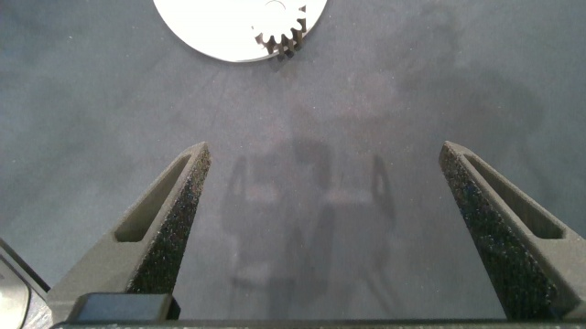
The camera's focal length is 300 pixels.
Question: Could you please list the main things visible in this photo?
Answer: A white disc, a small toothed gear, gripper fingers and a dark grey surface are in view.

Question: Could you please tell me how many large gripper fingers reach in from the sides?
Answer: Two gripper fingers.

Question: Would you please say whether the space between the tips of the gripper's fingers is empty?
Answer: Yes, nothing is being held between the fingertips.

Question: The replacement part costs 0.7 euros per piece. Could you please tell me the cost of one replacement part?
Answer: One replacement part costs 0.7 euros.

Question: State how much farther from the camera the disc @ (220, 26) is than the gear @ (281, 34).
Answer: approx. 3.1 cm

